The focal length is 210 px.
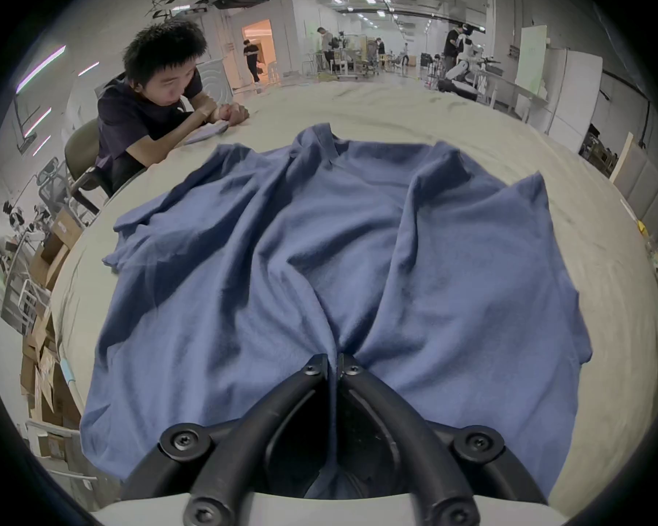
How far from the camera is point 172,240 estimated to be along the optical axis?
0.472 ft

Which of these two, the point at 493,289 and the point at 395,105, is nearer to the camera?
the point at 493,289

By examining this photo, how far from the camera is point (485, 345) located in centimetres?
9.8

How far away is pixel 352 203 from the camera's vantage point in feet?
0.537

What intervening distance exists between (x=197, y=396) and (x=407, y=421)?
11.6cm

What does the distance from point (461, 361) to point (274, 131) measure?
1.282ft

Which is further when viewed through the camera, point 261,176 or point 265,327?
point 261,176

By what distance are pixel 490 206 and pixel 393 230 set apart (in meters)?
0.101

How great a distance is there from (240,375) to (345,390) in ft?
0.211

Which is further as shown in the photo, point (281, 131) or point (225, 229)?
point (281, 131)

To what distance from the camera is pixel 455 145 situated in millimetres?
243

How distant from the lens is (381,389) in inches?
2.75

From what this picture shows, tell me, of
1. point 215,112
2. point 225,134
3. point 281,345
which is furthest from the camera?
point 215,112

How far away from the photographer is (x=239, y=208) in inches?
6.64

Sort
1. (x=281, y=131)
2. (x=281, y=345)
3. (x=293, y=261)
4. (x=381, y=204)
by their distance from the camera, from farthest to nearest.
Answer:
(x=281, y=131), (x=381, y=204), (x=293, y=261), (x=281, y=345)

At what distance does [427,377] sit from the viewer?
0.094 meters

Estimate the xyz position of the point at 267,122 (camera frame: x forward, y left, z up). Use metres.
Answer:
(0.347, 0.124, 0.285)

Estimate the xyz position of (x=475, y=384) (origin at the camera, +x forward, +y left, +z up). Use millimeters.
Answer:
(87, -85, -71)

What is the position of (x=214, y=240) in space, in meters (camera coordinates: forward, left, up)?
(0.160, 0.098, 0.020)

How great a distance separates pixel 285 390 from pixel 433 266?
0.388 ft

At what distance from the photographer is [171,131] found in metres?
0.406

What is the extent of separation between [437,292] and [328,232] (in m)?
0.084

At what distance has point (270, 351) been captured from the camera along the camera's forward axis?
4.35 inches
